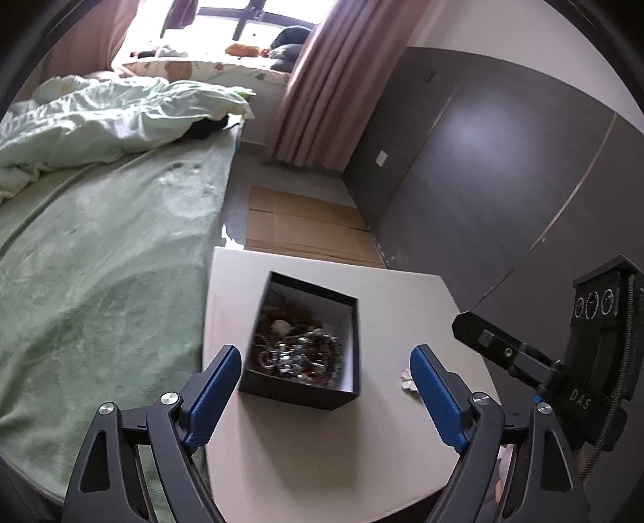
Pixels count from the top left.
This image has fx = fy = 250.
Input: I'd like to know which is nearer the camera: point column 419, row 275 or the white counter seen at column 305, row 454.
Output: the white counter seen at column 305, row 454
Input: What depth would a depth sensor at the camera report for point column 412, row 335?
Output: 35.0 centimeters
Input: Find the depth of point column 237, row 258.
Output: 32.1 centimeters
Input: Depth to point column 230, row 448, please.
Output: 17.1 centimeters
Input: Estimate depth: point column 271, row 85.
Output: 117.9 centimeters
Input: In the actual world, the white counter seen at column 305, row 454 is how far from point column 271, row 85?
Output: 173.1 centimeters
